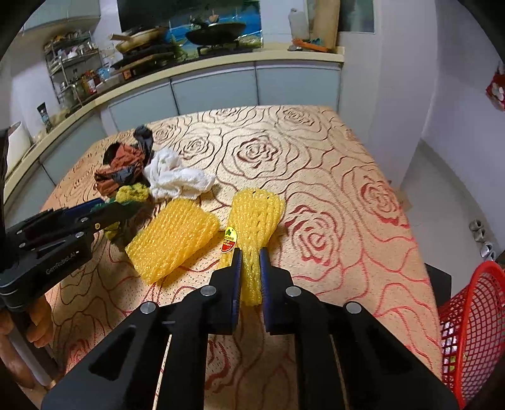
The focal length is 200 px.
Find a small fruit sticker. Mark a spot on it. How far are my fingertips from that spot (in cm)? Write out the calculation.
Where the fingertips would meet: pixel (252, 260), depth: about 12.9 cm
Small fruit sticker: pixel (230, 240), depth: about 13.5 cm
Forward = object depth - fingertip depth = 13.5 - 12.9 = 0.6 cm
Right of the fingertips: about -1.5 cm
Down from the fingertips: about -1.3 cm
Distance = sqrt(forward^2 + right^2 + down^2) = sqrt(0.6^2 + (-1.5)^2 + (-1.3)^2) = 2.1 cm
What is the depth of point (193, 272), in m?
0.147
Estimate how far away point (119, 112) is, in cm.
70.5
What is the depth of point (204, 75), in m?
0.652
